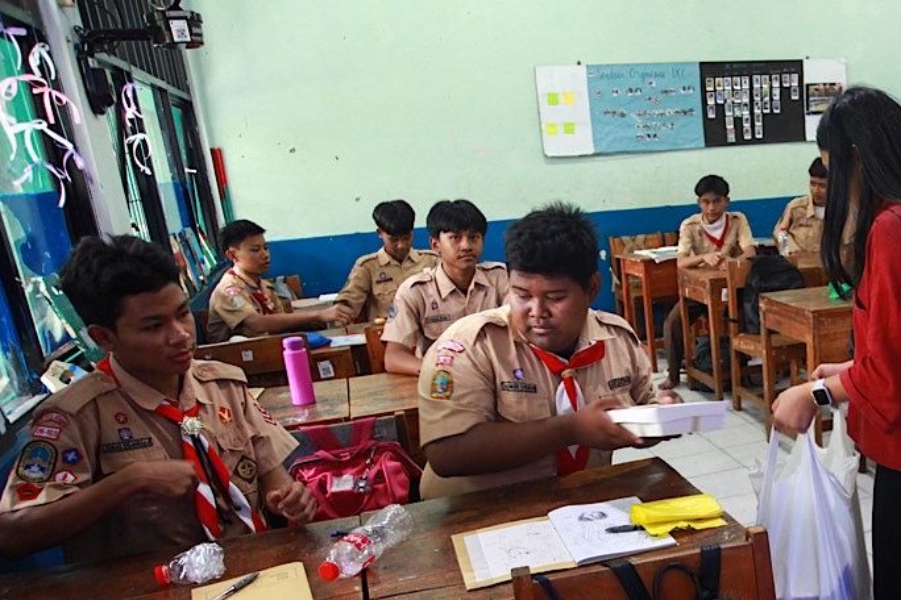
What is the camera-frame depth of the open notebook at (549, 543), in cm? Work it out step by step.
Opposite edges: (464, 584), (672, 536)
True span across the view ~ 36.5 cm
Apparent span = sqrt((672 - 464)**2 + (584 - 536)**2) = 213 px
Focal length ~ 670 px
Depth = focal length * true span / apparent span = 670 * 36.5 / 213 = 114.8 cm
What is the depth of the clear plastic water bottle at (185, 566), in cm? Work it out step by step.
Opposite edges: (156, 581), (225, 555)
True span across the view ~ 12.8 cm
Apparent span = sqrt((225 - 156)**2 + (581 - 555)**2) = 74 px
Depth = focal length * true span / apparent span = 670 * 12.8 / 74 = 115.9 cm
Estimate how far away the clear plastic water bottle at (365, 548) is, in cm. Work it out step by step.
Opposite edges: (321, 578), (408, 510)
True span across the view ~ 19.5 cm
Apparent span = sqrt((408 - 321)**2 + (578 - 510)**2) = 110 px
Depth = focal length * true span / apparent span = 670 * 19.5 / 110 = 118.8 cm
